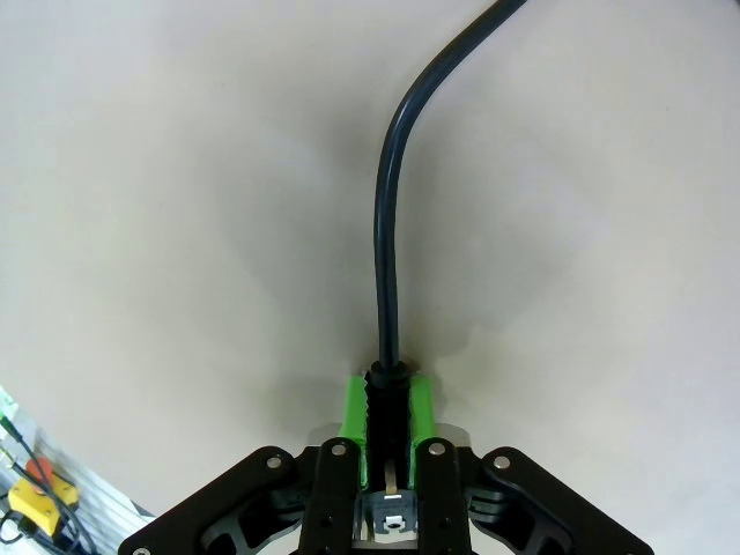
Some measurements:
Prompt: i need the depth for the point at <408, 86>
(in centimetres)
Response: 12.3

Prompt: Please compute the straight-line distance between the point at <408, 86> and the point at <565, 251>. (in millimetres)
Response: 78

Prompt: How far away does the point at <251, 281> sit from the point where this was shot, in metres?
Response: 0.148

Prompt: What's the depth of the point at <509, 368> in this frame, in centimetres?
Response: 15.3

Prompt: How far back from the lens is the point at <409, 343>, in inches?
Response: 6.0

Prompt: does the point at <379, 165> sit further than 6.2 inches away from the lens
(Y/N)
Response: N

